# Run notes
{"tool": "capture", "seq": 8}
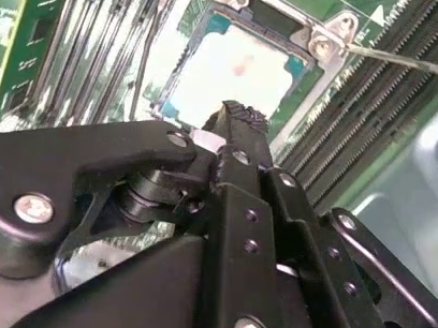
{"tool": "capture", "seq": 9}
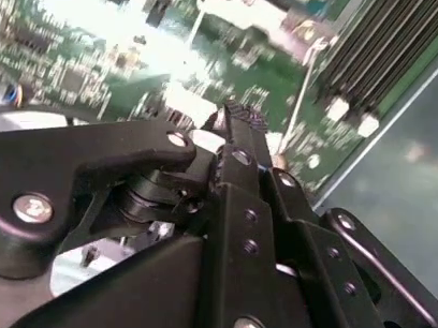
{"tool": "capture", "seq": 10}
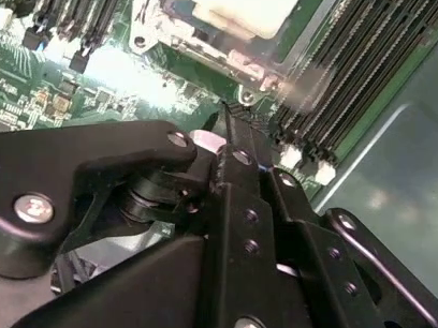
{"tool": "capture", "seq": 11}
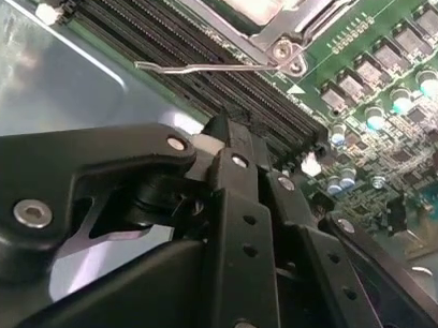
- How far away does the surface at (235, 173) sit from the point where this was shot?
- 11.3 cm
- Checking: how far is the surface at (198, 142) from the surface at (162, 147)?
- 2.4 cm
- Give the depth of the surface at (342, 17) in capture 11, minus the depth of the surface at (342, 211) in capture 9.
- 5.3 cm
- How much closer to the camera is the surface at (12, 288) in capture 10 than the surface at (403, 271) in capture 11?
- 4.4 cm
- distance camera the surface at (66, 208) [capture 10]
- 7.2 cm
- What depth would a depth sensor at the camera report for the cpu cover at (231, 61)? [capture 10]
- 18.9 cm
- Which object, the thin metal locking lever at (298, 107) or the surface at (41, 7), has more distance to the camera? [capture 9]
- the thin metal locking lever at (298, 107)
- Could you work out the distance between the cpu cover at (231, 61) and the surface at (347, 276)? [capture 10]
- 12.2 cm
